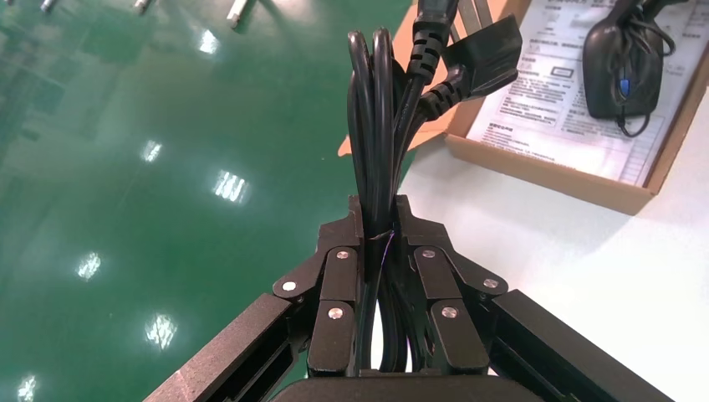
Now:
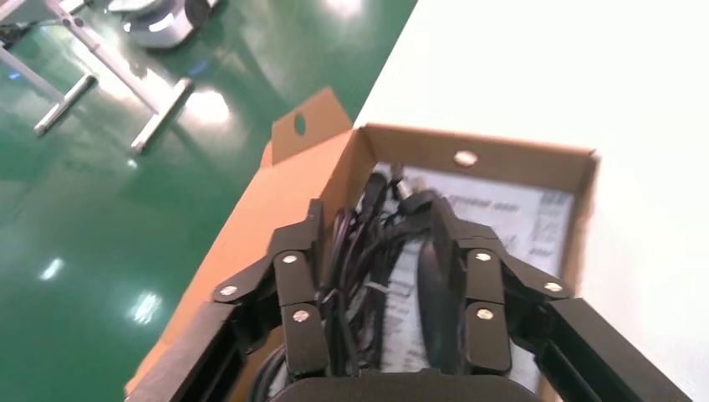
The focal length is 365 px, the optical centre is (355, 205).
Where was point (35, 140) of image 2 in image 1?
[137, 17]
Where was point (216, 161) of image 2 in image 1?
[308, 29]
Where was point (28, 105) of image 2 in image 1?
out of view
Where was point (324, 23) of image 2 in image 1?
out of view
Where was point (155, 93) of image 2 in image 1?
out of view
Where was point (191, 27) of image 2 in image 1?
out of view
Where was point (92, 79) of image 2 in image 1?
out of view
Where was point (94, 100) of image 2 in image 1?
out of view
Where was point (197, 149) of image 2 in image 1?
[288, 18]
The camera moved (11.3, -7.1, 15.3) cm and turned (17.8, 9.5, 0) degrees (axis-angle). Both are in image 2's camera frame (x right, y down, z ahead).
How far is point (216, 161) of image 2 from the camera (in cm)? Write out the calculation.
Same point in image 1: (308, 29)
Lens distortion: small
With the camera's turn undone = (308, 29) rotated by (-17.8, -9.5, 0) degrees = (252, 151)
Parallax in x = 252 - 216 = 36 px
Pixels from centre = 252 - 355 = -103 px
Depth = (focal length * move right - pixels from centre * move ahead) / parallax = (365 * 11.3 - (-103) * 15.3) / 36 = (4124.5 - (-1575.9)) / 36 = 5700.4 / 36 = 158.3 cm
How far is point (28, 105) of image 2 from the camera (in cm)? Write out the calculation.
Same point in image 1: out of view, so can't triangulate
Depth ~ 213.7 cm
